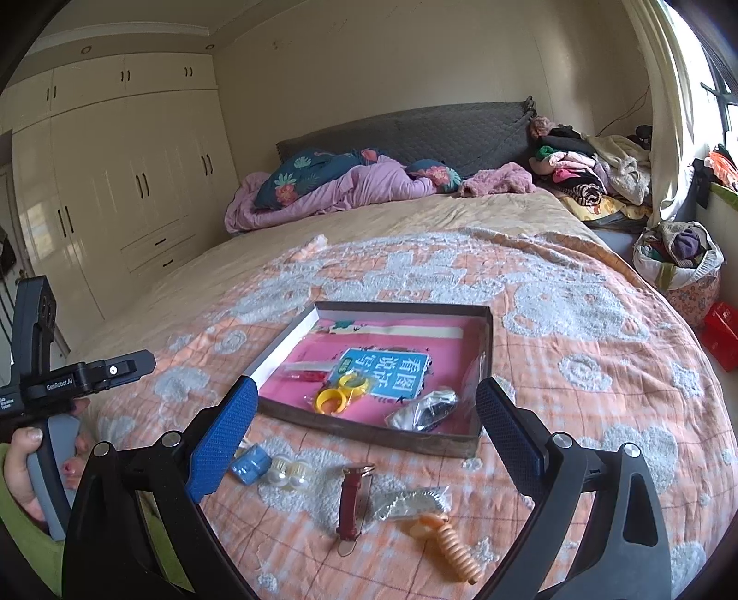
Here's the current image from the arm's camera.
Input: I wonder if the quilt at pixel (577,323) is further away from the camera than the shallow box at pixel (465,446). Reply YES or NO.
Output: YES
Input: Is the watch at pixel (353,502) at a shallower depth than the spot at pixel (167,193)? Reply YES or NO.
Output: YES
Input: does the camera sit more than 240 mm from the spot at pixel (576,288)
Reply YES or NO.
Output: YES
Input: Pick the nearer of the spot at pixel (451,81) and the spot at pixel (231,402).
Output: spot at pixel (231,402)
Input: Is the spot at pixel (499,247) nearer the camera than the spot at pixel (215,384), or is it the reverse?
Output: spot at pixel (215,384)
Input: How far does the quilt at pixel (577,323) sit from the spot at pixel (215,384), in mm? Digits only.
Output: 583
